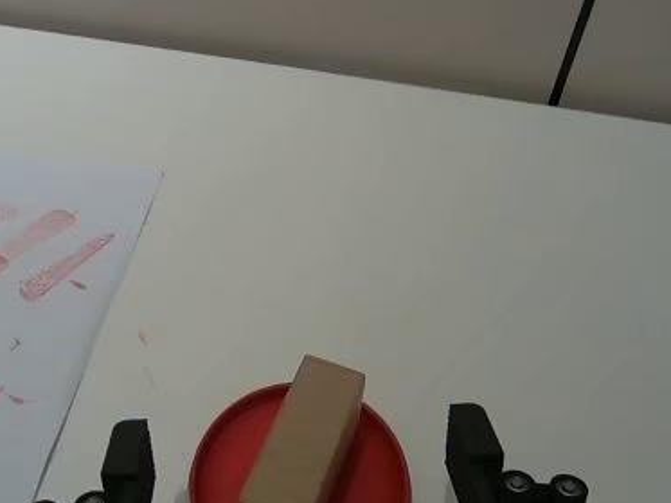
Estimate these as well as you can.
**Question:** Please report the distance between the lens and the spot at pixel [24, 358]. Answer in a sentence.
**Answer:** It's about 23.8 cm away.

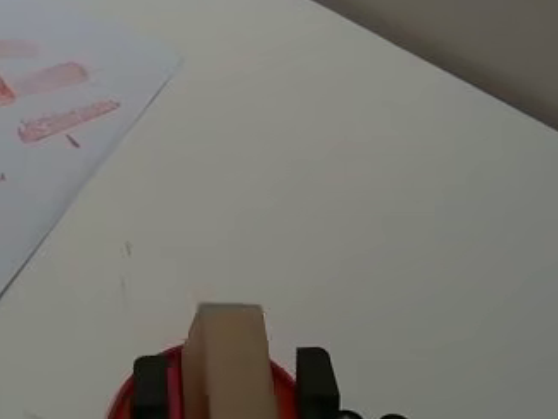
**Question:** Please report the distance between the lens and the spot at pixel [165, 165]. Answer in a sentence.
**Answer:** It's about 25.6 cm away.

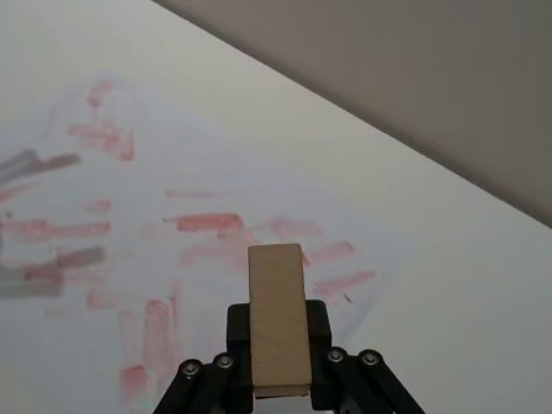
**Question:** Please report the distance between the lens and the paper located at [180, 231]. Answer in a sentence.
**Answer:** It's about 30.1 cm away.

